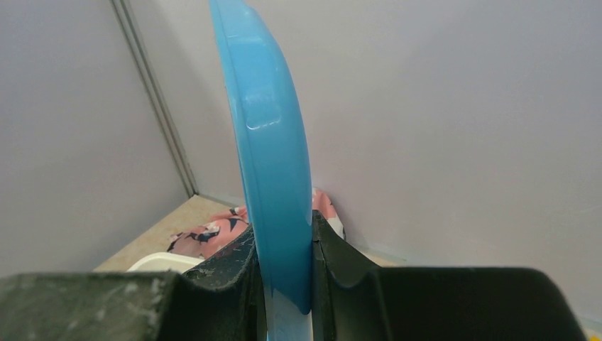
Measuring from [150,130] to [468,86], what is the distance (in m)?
0.81

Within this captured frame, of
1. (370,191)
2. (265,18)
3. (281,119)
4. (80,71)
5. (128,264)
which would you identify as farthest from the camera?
(128,264)

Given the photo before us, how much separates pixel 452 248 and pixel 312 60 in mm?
464

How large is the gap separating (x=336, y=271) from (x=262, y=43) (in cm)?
6.5

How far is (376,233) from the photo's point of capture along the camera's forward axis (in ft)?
2.31

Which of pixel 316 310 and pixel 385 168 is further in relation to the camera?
pixel 385 168

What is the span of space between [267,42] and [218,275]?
0.212 feet

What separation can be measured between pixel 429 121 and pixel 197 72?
54.8 cm

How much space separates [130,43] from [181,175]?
40.4 centimetres

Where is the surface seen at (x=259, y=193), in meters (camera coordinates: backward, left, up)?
(-0.088, 0.012, -0.006)

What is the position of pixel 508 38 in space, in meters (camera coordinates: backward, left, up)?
(-0.405, -0.277, 0.179)

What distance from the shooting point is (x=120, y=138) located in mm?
813

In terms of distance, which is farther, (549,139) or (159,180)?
(159,180)

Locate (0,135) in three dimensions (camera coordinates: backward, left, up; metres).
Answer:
(-0.612, 0.607, 0.075)

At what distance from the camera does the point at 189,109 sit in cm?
83.9

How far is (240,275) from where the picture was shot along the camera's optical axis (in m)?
0.07

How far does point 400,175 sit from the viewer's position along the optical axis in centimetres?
59.9

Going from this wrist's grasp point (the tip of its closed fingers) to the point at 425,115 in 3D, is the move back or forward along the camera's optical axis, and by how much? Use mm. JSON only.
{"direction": "forward", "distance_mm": 367}

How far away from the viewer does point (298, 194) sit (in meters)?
0.09

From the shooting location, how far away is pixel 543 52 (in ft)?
1.29

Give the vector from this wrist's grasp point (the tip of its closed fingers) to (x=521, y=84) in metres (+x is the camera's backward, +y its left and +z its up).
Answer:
(-0.274, -0.311, 0.144)

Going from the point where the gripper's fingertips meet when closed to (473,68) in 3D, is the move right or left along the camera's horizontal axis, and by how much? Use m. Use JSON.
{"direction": "right", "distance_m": 0.256}

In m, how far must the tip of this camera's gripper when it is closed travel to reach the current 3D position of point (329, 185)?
0.56

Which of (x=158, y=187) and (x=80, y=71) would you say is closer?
(x=80, y=71)

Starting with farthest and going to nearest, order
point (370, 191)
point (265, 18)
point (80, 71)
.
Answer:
1. point (80, 71)
2. point (370, 191)
3. point (265, 18)

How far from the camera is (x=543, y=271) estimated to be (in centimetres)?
53.8

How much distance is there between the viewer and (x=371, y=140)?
594 millimetres
